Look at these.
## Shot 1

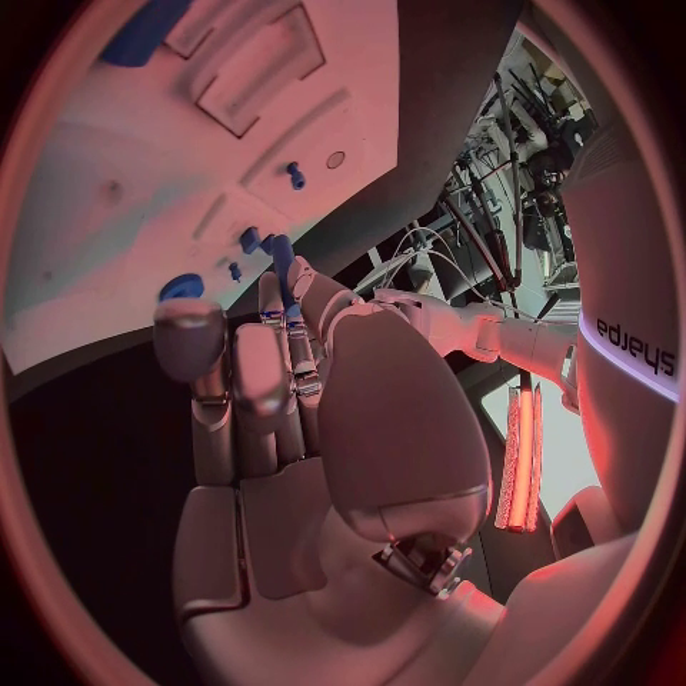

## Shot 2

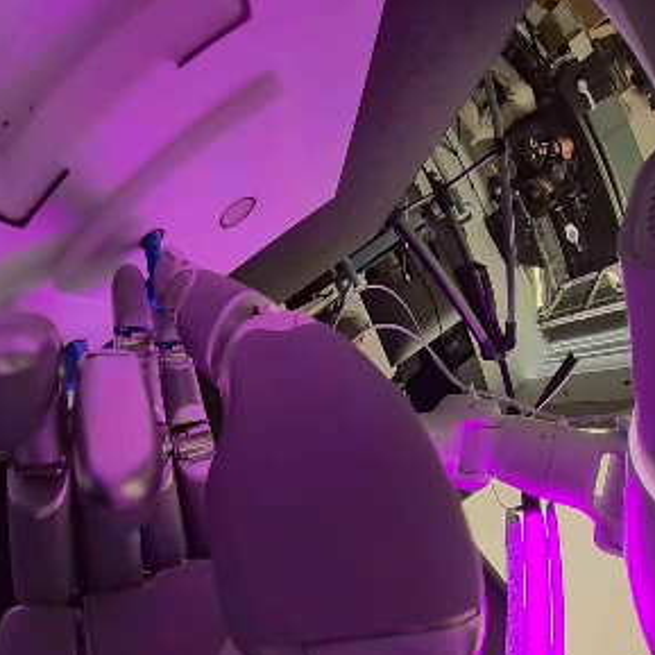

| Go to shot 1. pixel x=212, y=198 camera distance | 5 inches. |
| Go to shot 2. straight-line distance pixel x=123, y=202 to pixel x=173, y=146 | 1 inch. |
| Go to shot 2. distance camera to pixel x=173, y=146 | 4 inches. |
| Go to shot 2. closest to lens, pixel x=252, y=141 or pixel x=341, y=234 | Pixel x=252, y=141. |
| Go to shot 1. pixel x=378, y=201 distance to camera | 13 inches. |
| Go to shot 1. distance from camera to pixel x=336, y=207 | 11 inches. |
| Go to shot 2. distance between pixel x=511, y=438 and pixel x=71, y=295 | 22 inches. |
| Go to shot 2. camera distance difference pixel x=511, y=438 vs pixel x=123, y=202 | 14 inches. |
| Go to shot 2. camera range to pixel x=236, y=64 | 3 inches. |
